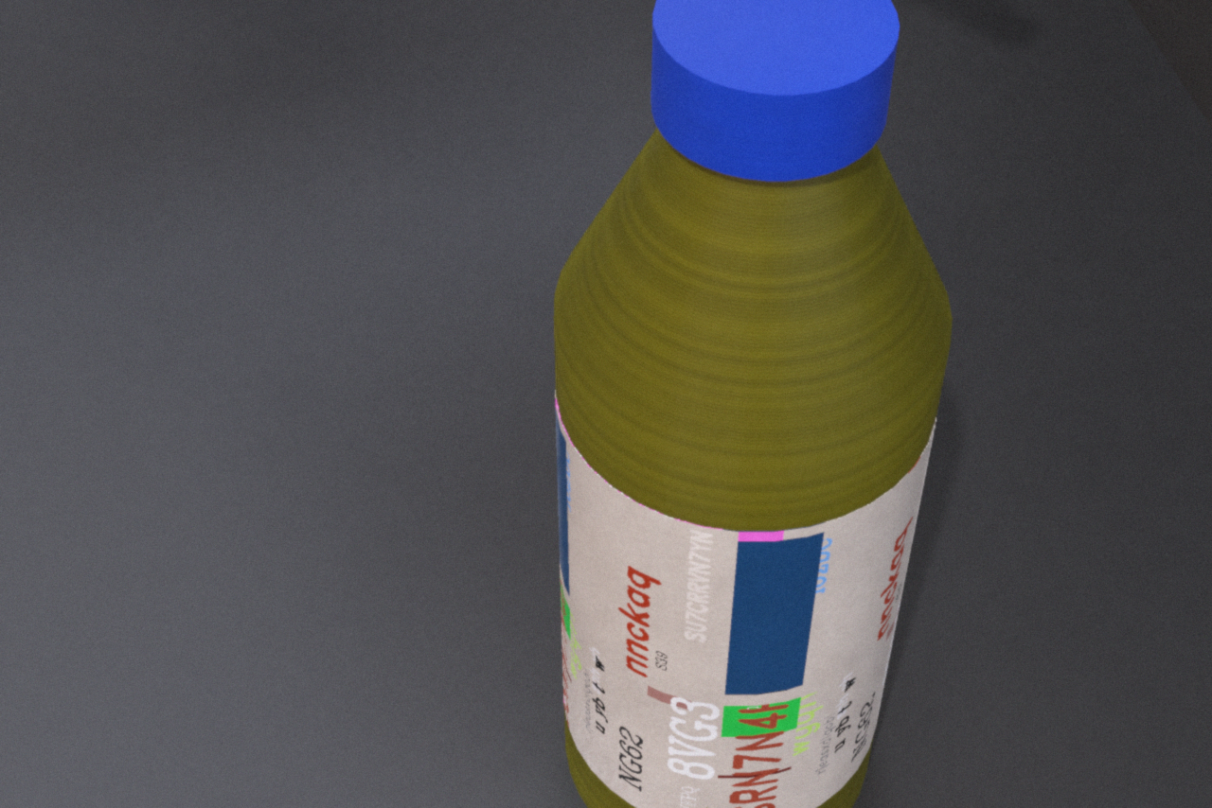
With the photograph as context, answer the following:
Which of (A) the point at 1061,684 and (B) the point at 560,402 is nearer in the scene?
(B) the point at 560,402

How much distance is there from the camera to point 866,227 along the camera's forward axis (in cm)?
23.4

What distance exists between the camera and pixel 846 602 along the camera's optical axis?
0.886 ft

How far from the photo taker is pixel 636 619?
10.79 inches

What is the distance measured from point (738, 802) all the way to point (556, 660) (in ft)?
0.198

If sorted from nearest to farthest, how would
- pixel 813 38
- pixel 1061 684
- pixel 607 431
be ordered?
1. pixel 813 38
2. pixel 607 431
3. pixel 1061 684

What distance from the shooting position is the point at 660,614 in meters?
0.270

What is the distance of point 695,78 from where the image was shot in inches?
8.52

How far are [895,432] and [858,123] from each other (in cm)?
4.7

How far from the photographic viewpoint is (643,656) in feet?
0.919

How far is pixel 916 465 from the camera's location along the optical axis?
0.260 metres

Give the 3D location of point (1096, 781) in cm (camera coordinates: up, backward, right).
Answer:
(-6.9, -33.4, 8.9)

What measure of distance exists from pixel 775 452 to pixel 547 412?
0.160m

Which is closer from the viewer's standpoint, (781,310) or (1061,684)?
(781,310)

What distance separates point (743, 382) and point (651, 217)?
24 millimetres

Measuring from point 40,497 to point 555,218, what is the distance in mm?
137

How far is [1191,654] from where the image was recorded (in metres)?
0.353

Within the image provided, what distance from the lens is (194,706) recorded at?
0.345 m

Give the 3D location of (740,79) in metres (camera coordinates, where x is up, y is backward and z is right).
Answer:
(0.038, -0.215, 0.016)

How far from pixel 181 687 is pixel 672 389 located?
0.495 feet

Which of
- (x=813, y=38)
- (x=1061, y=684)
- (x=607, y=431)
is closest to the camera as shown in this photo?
(x=813, y=38)

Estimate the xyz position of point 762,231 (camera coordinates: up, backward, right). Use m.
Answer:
(0.022, -0.229, 0.020)
